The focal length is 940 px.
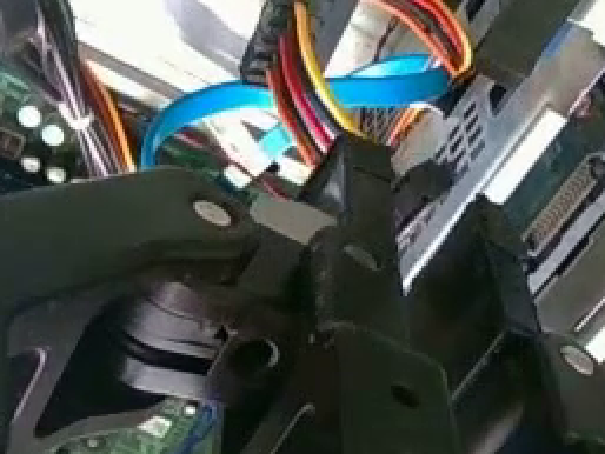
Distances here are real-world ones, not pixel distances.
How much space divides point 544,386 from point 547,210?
7.9 centimetres

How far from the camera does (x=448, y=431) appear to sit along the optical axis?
0.087m

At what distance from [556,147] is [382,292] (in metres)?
0.091

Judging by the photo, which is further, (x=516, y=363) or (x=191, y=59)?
(x=191, y=59)

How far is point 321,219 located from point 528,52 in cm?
4.7

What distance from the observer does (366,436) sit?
0.082m

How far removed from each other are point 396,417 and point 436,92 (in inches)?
6.19

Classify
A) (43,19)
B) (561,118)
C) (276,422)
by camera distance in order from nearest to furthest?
(276,422), (561,118), (43,19)

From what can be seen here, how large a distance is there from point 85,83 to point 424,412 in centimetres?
19.7

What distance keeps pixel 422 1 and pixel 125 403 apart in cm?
13.5

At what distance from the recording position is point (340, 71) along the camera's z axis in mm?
326

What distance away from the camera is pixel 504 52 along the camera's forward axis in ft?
0.480

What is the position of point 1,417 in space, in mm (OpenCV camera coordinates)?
(-23, 15, 72)

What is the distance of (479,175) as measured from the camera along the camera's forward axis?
0.637 feet

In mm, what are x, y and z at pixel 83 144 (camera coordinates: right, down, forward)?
(-62, -23, 269)

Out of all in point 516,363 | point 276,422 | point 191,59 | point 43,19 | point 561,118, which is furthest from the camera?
point 191,59

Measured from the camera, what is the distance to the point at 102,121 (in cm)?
26.8

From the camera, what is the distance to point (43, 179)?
1.094ft

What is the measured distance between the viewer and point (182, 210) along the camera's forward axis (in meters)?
0.108

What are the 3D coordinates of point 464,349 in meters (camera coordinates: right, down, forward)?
(0.023, 0.017, 0.129)

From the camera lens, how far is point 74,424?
0.320 ft

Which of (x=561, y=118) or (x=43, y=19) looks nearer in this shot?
(x=561, y=118)
